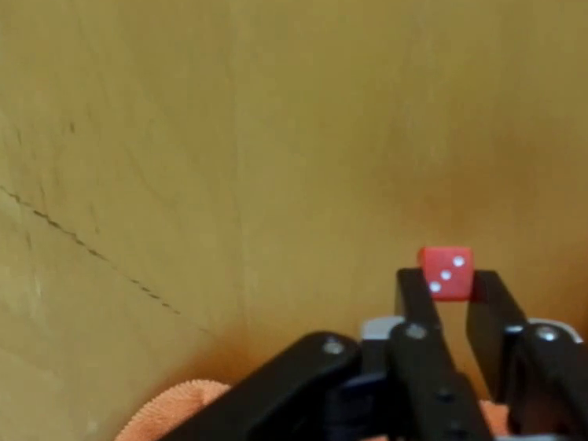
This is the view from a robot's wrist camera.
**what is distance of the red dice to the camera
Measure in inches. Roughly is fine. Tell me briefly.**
The red dice sits about 7 inches away.

